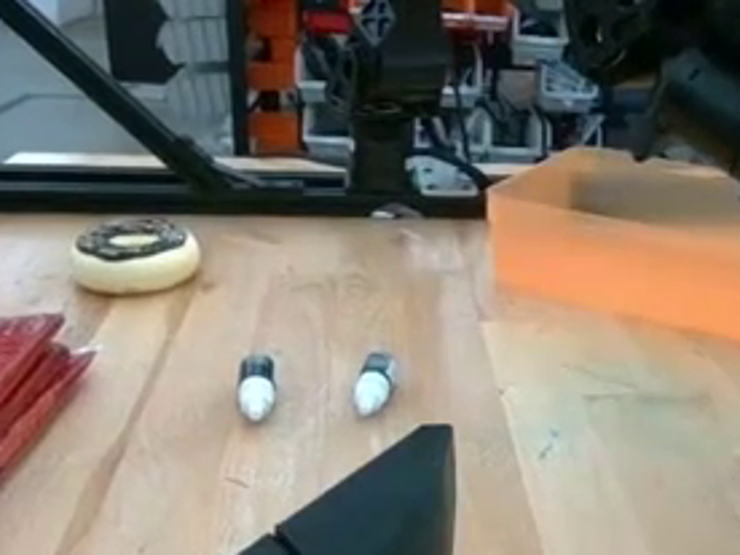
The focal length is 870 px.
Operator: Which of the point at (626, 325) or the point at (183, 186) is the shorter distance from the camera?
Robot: The point at (626, 325) sits closer.
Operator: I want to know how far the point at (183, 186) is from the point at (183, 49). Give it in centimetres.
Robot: Just about 231.8 cm.
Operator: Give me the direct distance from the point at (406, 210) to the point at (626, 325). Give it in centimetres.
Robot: ~26.7 cm
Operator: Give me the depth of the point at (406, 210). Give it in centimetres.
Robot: Roughly 77.7 cm.
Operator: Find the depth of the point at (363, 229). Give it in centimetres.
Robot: 75.0 cm, roughly.
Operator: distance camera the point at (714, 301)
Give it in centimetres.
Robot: The depth is 53.8 cm.
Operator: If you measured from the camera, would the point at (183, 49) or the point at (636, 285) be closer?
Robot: Should be the point at (636, 285).
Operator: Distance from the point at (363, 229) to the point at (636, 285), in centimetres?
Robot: Just about 26.4 cm.
